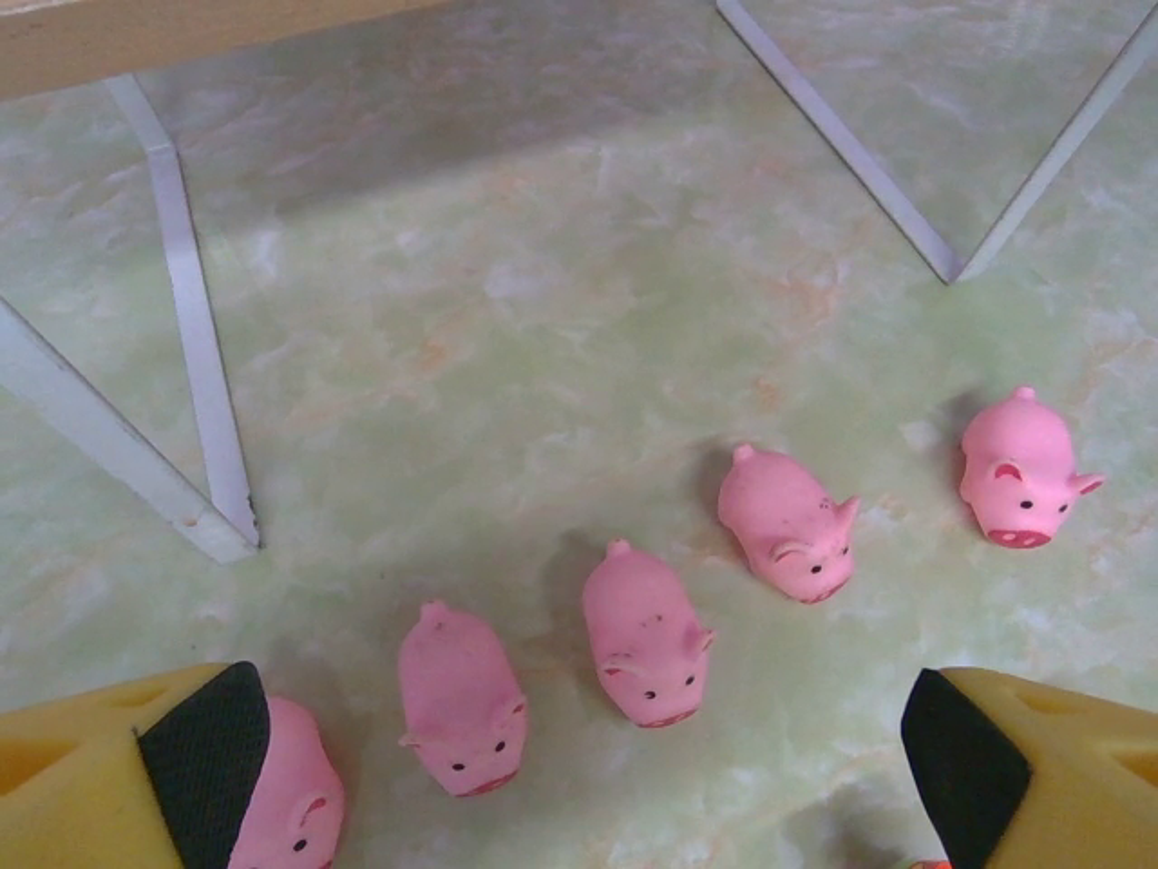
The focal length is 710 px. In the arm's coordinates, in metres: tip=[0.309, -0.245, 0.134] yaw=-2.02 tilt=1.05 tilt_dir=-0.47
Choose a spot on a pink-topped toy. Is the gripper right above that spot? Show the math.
Pink-topped toy: at (1023, 487)
Going straight down, the gripper lands at: (574, 758)
Gap right in the picture ≈ 0.133 m
Gap up in the picture ≈ 0.074 m
Picture right, in the arm's axes = (cos(yaw), sin(yaw)) = (cos(-2.02), sin(-2.02)) = (-0.434, -0.901)
Picture up, in the arm's axes = (-sin(yaw), cos(yaw)) = (0.901, -0.434)
Move = gap right × picture right + gap up × picture up = 0.133 × (-0.434, -0.901) + 0.074 × (0.901, -0.434) = (0.009, -0.152) m
New position = tip + move = (0.309, -0.245) + (0.009, -0.152) = (0.318, -0.397) m
Length of the move = √(0.009² + (-0.152)²) = 0.152 m
Lined up (within 0.02 m)? 0.152 ≥ 0.02, so no
